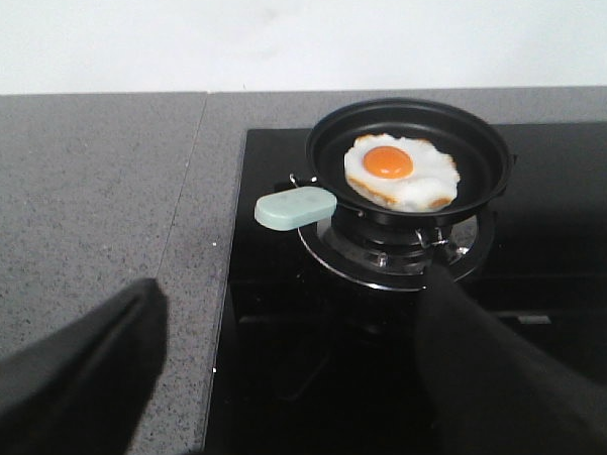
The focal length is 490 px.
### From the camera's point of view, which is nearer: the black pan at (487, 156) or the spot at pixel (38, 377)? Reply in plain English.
In the depth comparison of the black pan at (487, 156) and the spot at pixel (38, 377), the closer one is the spot at pixel (38, 377).

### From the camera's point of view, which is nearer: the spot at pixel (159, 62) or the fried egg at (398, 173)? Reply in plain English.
In the depth comparison of the spot at pixel (159, 62) and the fried egg at (398, 173), the closer one is the fried egg at (398, 173).

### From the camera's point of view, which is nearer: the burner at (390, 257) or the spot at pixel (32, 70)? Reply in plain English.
In the depth comparison of the burner at (390, 257) and the spot at pixel (32, 70), the closer one is the burner at (390, 257).

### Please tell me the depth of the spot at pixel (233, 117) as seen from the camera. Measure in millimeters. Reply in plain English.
The spot at pixel (233, 117) appears at a camera distance of 605 millimeters.

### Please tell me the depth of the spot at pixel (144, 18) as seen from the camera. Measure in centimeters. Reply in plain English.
Relative to the camera, the spot at pixel (144, 18) sits at a depth of 59 centimeters.

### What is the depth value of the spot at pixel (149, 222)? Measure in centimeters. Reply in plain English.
The z-distance from the camera to the spot at pixel (149, 222) is 47 centimeters.

